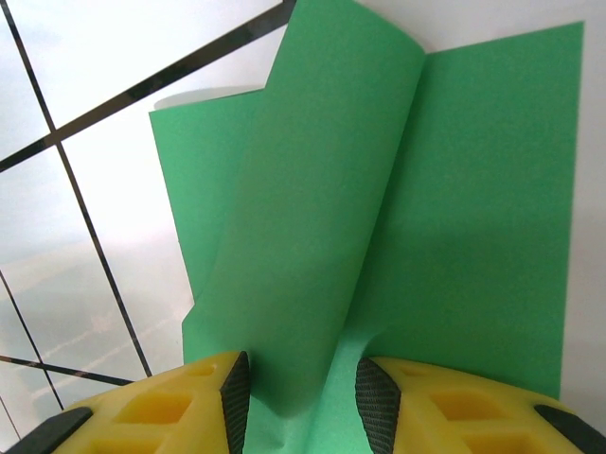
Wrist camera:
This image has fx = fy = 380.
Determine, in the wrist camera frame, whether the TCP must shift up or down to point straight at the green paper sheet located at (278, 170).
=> The answer is up.
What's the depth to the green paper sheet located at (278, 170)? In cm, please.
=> Depth: 7.4 cm.
